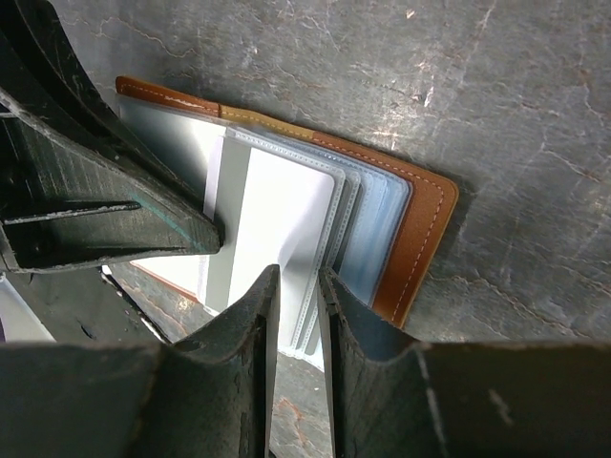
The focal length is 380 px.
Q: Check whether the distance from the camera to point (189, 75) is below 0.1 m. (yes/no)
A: No.
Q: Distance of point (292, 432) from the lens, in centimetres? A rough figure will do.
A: 20 cm.
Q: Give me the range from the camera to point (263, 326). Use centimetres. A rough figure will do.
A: 9 cm.
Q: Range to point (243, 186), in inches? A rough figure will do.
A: 6 in.
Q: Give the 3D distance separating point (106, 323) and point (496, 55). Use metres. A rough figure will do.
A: 0.29 m.
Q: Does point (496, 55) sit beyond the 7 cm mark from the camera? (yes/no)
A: Yes.
